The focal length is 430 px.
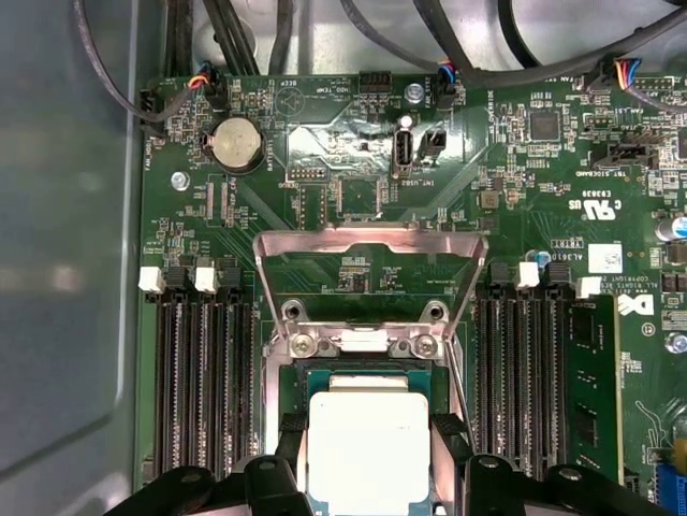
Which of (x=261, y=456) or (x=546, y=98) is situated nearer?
(x=261, y=456)

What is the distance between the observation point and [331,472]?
0.146m

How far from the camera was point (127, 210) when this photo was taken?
0.541ft

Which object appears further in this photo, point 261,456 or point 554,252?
point 554,252

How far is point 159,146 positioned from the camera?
173 mm

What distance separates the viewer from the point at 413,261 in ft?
0.548

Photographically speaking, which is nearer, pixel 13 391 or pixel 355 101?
pixel 13 391

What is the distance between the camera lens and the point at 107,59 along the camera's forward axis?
0.150 m

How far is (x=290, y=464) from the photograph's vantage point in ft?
0.368

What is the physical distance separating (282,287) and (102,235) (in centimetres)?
6.7

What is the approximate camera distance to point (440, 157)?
0.169m

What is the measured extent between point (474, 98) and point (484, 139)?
0.057ft

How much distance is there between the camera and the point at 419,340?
0.531ft

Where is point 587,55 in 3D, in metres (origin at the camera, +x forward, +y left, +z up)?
(0.160, -0.093, 0.079)

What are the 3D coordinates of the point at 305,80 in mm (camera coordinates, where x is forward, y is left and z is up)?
(173, 16, 75)

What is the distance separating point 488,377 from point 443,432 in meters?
0.042

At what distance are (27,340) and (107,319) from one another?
0.123ft

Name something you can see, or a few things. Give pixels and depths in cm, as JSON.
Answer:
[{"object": "cpu cover", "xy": [370, 238], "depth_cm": 17.0}]
